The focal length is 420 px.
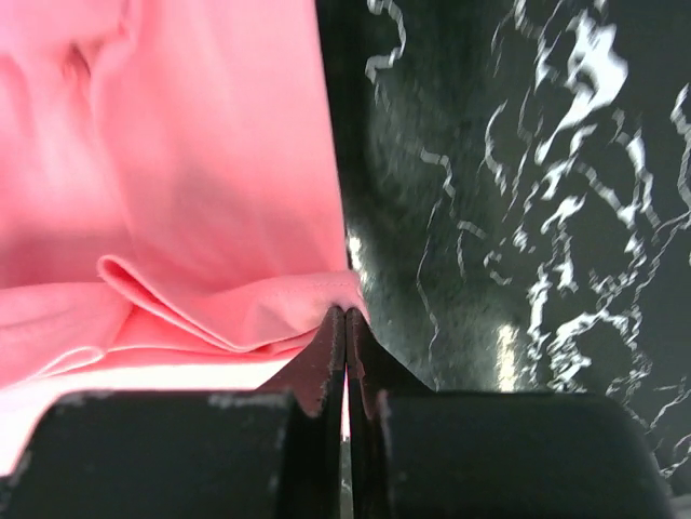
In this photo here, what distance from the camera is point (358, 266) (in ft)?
0.698

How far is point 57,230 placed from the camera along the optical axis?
0.174m

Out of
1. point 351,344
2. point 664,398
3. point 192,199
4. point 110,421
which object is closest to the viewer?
point 110,421

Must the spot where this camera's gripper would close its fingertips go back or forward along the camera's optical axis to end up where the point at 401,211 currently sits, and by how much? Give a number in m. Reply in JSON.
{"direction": "forward", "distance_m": 0.052}

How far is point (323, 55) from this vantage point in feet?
0.544

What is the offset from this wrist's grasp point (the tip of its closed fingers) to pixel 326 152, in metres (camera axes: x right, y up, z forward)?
(-0.008, 0.066, 0.027)

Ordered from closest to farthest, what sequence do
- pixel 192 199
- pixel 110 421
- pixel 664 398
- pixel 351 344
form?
pixel 110 421
pixel 351 344
pixel 192 199
pixel 664 398

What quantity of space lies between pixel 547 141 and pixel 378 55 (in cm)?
8.7

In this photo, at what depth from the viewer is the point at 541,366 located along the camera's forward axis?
26.0 centimetres

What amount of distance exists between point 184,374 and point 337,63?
14.3 cm

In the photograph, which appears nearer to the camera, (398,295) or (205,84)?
(205,84)

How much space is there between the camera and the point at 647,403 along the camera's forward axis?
28.7cm

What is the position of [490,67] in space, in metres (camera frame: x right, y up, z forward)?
(0.058, 0.081, 0.174)

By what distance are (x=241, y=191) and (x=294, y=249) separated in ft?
0.109

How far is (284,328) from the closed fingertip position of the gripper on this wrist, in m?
0.022

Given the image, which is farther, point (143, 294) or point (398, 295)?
point (398, 295)

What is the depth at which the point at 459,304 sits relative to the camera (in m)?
0.230

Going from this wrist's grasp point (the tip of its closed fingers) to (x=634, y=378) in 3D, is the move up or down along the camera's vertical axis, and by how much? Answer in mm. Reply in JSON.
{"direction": "down", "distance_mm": 56}

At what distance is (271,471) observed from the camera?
3.3 cm

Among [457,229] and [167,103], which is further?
[457,229]

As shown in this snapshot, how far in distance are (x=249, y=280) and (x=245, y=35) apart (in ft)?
0.304

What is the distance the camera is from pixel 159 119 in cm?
15.9

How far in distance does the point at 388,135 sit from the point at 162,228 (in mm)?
103

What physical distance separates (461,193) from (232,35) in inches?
4.61

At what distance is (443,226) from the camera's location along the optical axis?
0.679 ft

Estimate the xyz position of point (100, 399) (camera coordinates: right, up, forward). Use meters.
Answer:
(-0.020, -0.011, 0.034)

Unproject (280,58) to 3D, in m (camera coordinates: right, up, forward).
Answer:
(-0.026, 0.076, 0.156)
